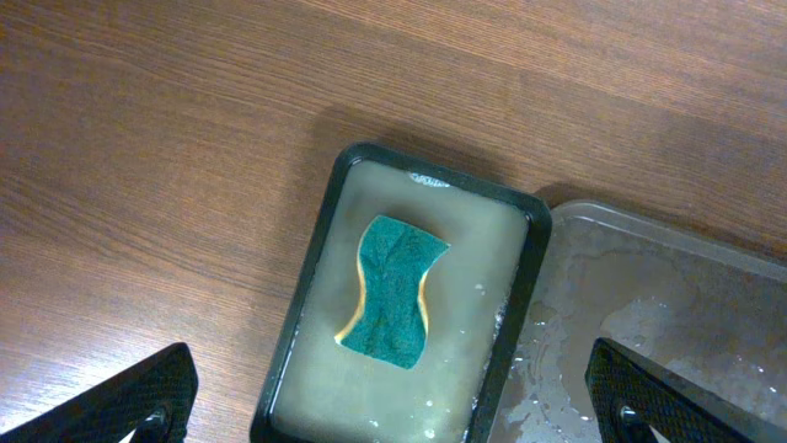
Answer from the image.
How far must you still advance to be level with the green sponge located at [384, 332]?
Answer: approximately 7.3 inches
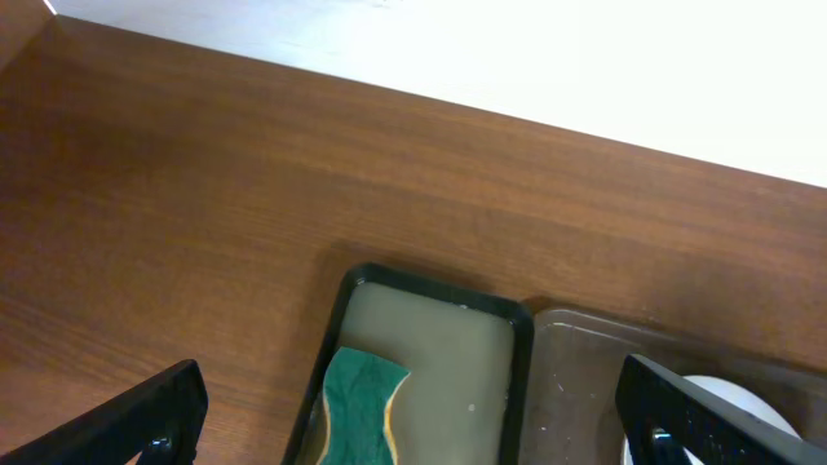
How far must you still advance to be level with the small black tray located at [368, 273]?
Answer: approximately 11.8 inches
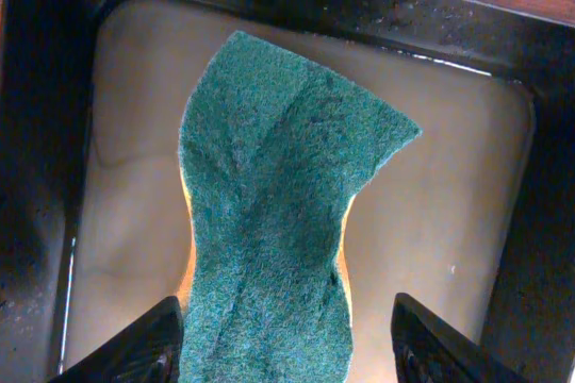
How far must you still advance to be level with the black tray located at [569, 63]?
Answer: approximately 2.3 inches
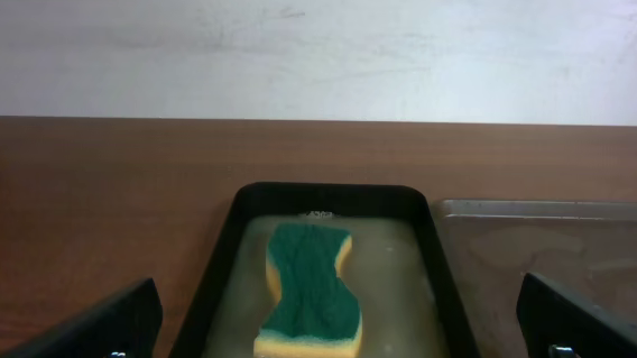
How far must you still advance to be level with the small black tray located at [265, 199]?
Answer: approximately 9.8 inches
